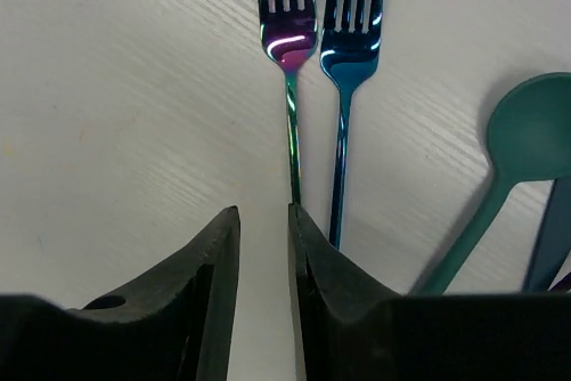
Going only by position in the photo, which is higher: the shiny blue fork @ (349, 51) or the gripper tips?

In the photo, the shiny blue fork @ (349, 51) appears higher than the gripper tips.

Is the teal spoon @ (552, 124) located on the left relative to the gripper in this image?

No.

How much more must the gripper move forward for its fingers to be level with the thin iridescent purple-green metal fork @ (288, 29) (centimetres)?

7.7 centimeters more.

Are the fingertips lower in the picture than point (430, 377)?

No.

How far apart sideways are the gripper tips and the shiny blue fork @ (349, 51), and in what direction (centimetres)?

For the shiny blue fork @ (349, 51): 3.4 centimeters to the right.

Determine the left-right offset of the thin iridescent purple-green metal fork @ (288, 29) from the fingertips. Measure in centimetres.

Estimate: 1.0 centimeters to the right.

